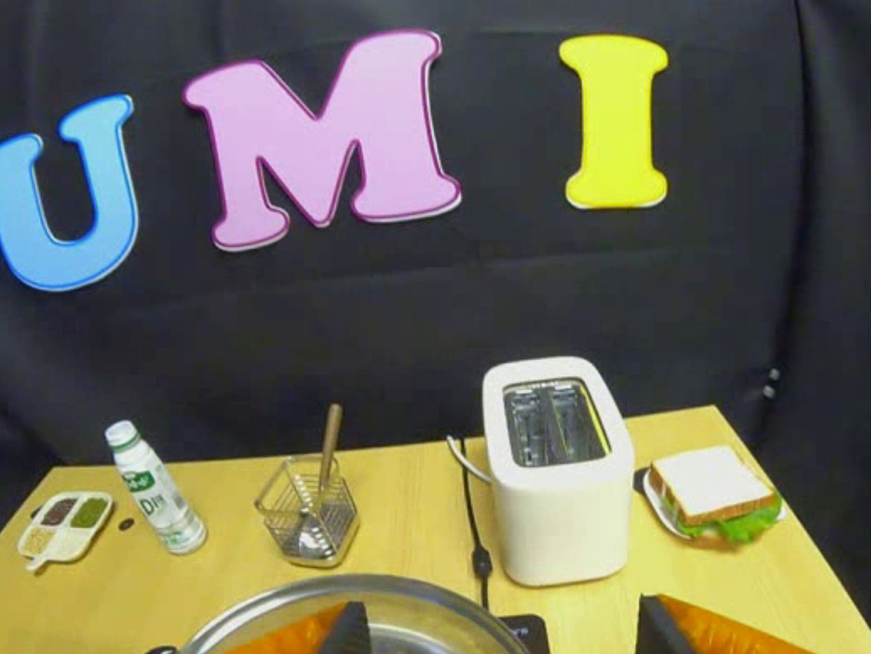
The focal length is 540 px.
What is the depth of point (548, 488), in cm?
44.2
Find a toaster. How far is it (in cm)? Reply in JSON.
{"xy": [555, 469], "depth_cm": 45.2}
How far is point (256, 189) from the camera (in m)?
0.712
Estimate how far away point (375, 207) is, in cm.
75.3
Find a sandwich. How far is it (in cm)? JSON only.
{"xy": [710, 496], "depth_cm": 53.2}
